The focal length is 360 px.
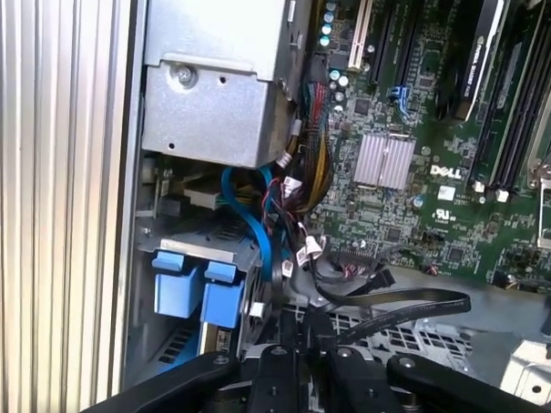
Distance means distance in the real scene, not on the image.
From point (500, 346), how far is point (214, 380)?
0.257m

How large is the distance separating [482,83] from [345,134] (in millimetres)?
109

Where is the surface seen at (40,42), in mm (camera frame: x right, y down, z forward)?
(-115, -80, 175)

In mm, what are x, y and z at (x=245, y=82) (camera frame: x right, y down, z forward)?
(-15, -60, 176)

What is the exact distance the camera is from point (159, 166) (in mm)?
214

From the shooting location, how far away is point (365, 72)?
30.0 cm

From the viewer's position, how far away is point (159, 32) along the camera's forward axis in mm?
175

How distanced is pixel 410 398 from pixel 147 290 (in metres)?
0.189

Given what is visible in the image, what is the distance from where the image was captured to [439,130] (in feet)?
0.994

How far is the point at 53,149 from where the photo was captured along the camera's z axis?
0.610 ft

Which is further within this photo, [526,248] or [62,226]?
[526,248]

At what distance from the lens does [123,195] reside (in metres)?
0.193

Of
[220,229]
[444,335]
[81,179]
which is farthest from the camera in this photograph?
[444,335]

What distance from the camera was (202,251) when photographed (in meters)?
0.206

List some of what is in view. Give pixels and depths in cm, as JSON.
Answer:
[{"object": "green motherboard", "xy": [408, 221], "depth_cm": 32.1}, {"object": "silver heatsink", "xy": [385, 160], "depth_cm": 30.6}]

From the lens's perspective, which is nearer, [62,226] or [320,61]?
[62,226]

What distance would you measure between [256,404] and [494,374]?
0.856ft

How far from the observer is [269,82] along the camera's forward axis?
0.177 m
